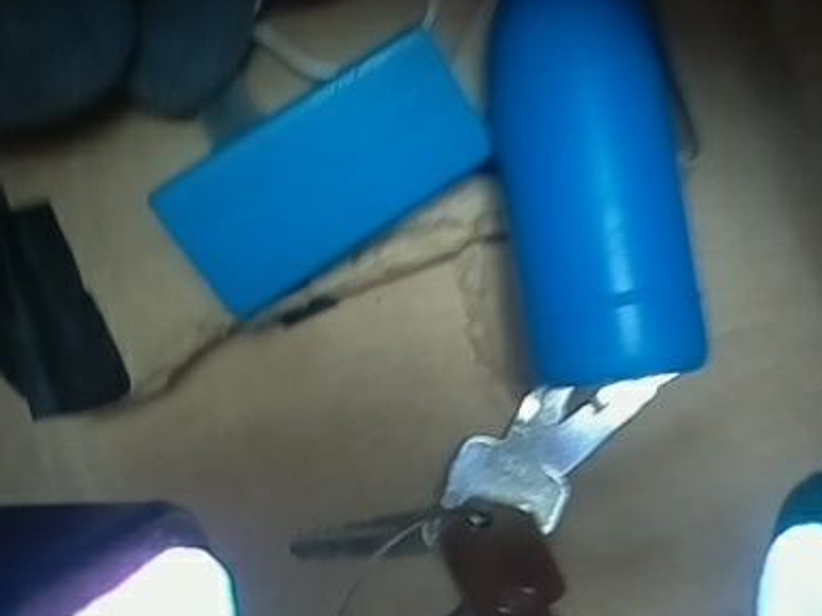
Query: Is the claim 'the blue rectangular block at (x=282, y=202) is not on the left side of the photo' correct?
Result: no
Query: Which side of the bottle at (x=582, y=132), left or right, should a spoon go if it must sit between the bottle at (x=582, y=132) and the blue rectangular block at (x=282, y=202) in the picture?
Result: left
